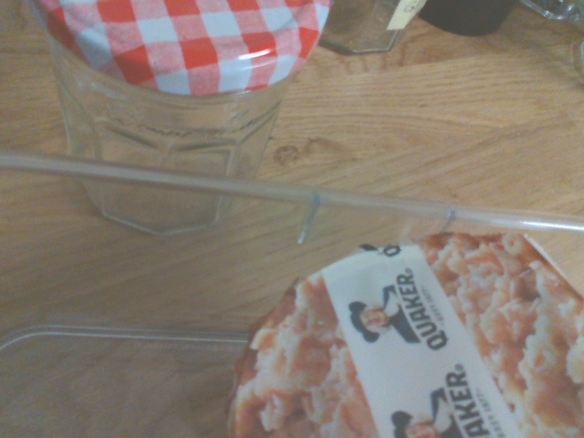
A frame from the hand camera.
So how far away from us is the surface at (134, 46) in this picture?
153 mm or so.

